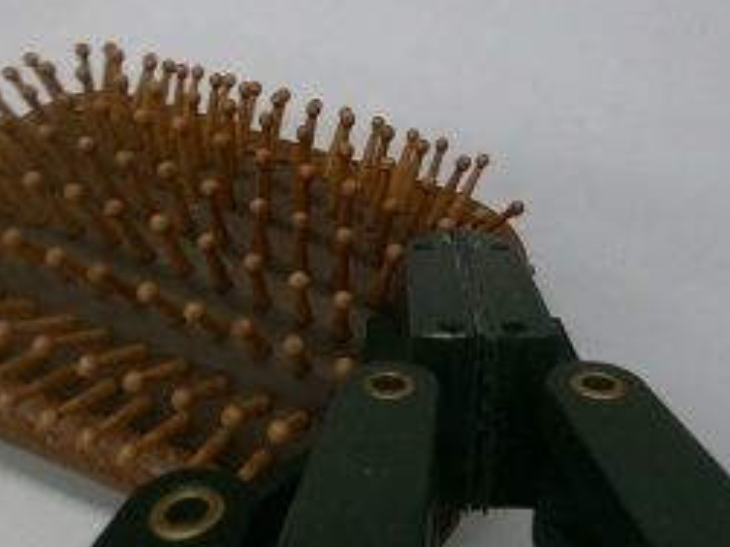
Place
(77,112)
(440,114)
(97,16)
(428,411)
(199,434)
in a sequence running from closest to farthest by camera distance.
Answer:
(428,411), (199,434), (77,112), (440,114), (97,16)

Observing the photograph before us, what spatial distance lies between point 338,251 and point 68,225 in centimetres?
4.8

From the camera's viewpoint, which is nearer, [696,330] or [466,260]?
[466,260]

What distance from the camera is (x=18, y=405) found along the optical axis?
0.092 metres

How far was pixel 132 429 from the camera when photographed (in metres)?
0.093

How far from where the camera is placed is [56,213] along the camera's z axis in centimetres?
11.3

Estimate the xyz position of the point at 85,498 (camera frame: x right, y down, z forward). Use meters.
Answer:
(-0.051, 0.042, 0.122)

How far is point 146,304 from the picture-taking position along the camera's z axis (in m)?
0.102

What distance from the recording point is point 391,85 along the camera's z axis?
0.595ft

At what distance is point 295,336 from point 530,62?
0.127 metres

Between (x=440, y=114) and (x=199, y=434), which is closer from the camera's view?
(x=199, y=434)

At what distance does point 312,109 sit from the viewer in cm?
13.0

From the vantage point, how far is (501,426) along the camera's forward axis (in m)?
0.077

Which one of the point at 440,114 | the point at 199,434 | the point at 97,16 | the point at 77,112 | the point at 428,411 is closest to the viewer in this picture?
the point at 428,411

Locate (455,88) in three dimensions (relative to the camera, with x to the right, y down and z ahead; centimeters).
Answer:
(2.6, -5.4, 18.0)

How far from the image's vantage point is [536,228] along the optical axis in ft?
0.503

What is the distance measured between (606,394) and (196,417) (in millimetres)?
58

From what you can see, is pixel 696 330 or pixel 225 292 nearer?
pixel 225 292

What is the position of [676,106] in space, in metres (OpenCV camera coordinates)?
(0.091, -0.049, 0.176)

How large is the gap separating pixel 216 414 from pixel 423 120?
0.354 ft

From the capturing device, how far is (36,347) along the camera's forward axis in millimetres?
96

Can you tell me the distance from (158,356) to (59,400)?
0.047 feet

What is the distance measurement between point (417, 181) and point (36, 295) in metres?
0.069
